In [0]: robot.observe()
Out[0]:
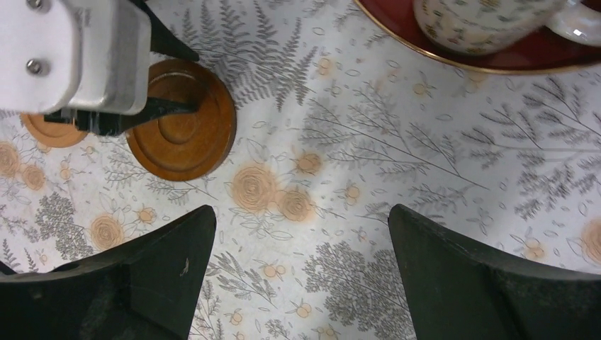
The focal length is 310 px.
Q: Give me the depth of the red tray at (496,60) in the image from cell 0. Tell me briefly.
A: 21.7 cm from the camera.
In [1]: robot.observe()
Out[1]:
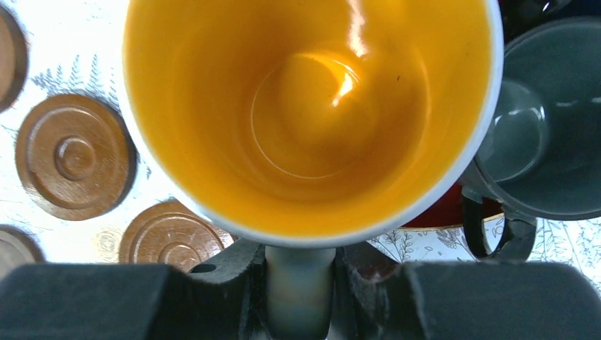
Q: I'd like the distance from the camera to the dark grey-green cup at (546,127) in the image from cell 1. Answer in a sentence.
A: The camera is 20.9 cm from the dark grey-green cup at (546,127) in the image from cell 1.
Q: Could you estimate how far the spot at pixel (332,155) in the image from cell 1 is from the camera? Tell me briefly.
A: 14.1 cm, roughly.
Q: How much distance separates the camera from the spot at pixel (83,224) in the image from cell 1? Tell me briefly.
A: 27.6 cm.
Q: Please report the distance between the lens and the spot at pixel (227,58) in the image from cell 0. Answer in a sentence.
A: The depth is 27.0 cm.
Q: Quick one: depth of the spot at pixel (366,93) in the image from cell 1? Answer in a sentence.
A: That's 13.3 cm.
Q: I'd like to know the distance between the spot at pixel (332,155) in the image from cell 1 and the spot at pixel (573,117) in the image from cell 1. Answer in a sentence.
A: I get 16.2 cm.
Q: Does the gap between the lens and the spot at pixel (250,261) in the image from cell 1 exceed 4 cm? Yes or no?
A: yes
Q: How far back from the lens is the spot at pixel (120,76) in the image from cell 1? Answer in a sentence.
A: The camera is 6.9 cm from the spot at pixel (120,76) in the image from cell 1.
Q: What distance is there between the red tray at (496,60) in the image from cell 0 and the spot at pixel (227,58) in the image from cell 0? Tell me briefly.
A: About 21.2 cm, straight-line.
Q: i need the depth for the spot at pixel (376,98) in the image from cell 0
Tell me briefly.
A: Estimated at 24.7 cm.
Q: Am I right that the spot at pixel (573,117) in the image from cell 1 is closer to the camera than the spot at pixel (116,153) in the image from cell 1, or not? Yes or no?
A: yes
